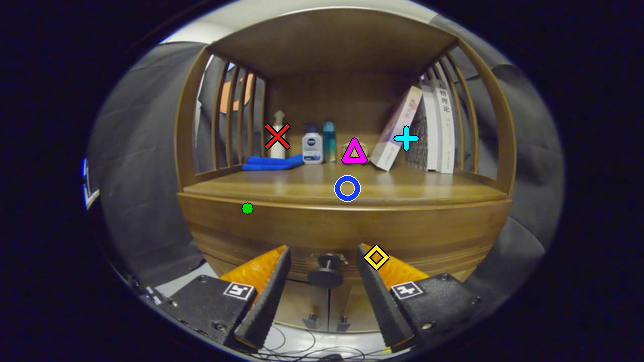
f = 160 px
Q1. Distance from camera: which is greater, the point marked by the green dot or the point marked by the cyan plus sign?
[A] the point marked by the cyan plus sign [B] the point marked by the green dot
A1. A

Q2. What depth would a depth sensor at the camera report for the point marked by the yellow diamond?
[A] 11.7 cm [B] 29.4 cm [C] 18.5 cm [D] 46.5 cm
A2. A

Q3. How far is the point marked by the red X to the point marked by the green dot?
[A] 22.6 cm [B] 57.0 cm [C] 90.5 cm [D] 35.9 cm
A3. D

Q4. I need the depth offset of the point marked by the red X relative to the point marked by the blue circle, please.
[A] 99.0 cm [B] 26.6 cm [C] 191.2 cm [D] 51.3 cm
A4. B

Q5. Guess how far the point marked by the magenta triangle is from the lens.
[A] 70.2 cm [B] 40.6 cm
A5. B

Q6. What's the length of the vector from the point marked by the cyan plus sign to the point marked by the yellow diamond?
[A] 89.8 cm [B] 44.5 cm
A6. B

